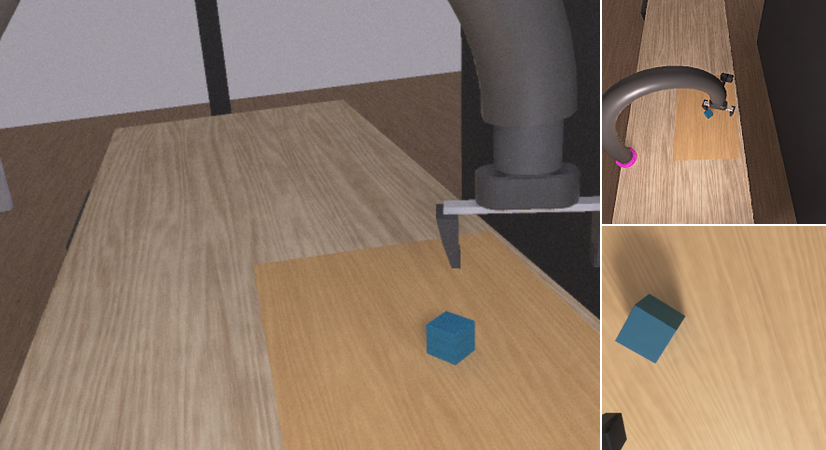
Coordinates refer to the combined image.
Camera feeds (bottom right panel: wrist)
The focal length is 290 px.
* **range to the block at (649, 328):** 20 cm
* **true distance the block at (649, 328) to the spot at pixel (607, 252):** 6 cm
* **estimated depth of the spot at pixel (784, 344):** 22 cm
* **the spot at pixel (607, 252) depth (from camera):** 21 cm
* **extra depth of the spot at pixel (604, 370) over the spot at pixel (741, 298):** 4 cm
